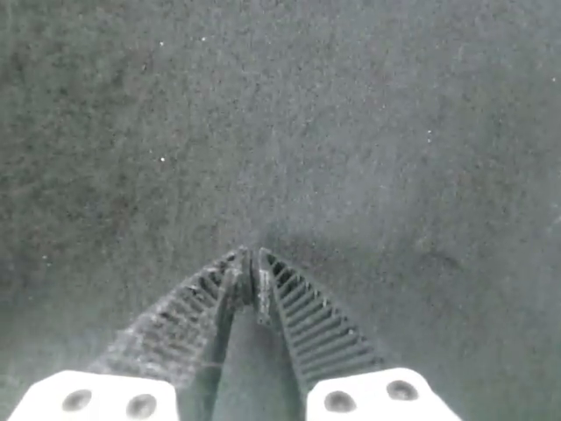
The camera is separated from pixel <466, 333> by 6 in.
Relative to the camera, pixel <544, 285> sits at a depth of 6 in.
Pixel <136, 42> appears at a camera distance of 6 in.
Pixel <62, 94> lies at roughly 5 in from the camera.
